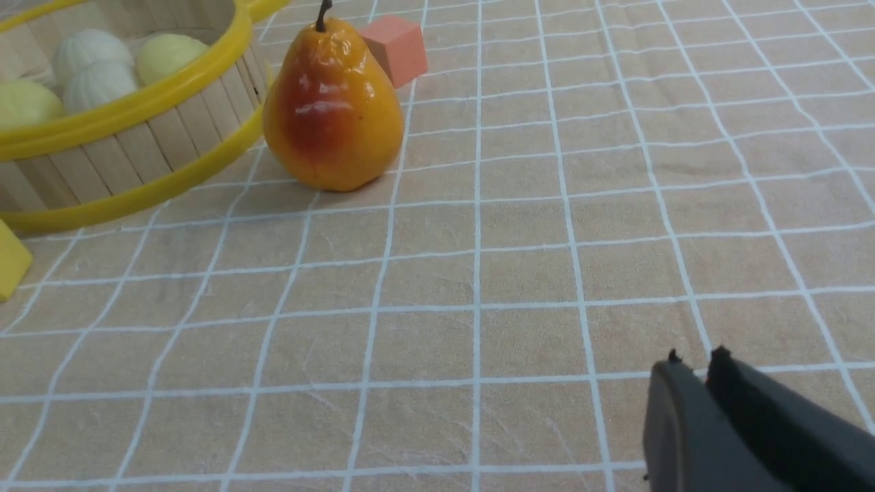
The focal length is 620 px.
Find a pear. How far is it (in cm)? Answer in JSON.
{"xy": [332, 106], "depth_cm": 32.0}
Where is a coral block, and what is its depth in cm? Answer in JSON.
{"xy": [393, 35], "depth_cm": 43.0}
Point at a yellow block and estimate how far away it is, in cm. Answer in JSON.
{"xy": [16, 258], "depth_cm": 34.4}
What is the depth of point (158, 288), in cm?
32.5
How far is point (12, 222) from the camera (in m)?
0.374
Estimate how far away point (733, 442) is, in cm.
8.7
